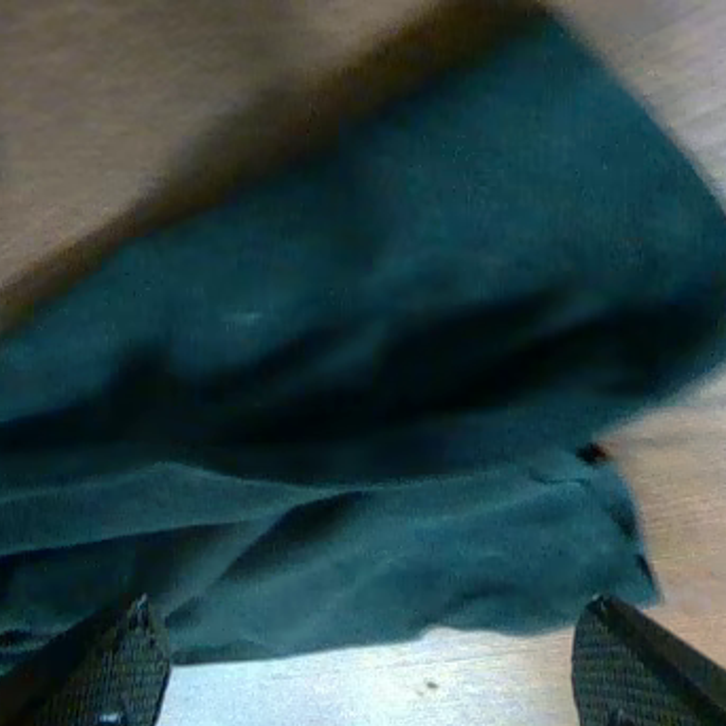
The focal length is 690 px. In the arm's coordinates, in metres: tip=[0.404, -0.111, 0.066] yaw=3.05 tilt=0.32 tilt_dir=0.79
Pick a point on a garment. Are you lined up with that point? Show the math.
Garment: at (267, 437)
Where the gripper would land: (437, 334)
Error right in the image ≈ -0.041 m
Error up in the image ≈ -0.035 m
Image right, in the arm's axes = (cos(yaw), sin(yaw)) = (cos(3.05), sin(3.05)) = (-0.996, 0.091)
Image up, in the arm's axes = (-sin(yaw), cos(yaw)) = (-0.091, -0.996)
Move = error right · image right + error up · image up = -0.041 · (-0.996, 0.091) + (-0.035) · (-0.091, -0.996) = (0.044, 0.031) m
Goal = tip + move = (0.404, -0.111) + (0.044, 0.031) = (0.448, -0.080) m
Length of the move = √(0.044² + 0.031²) = 0.054 m
Lined up (within 0.02 m)? 0.054 ≥ 0.02, so no
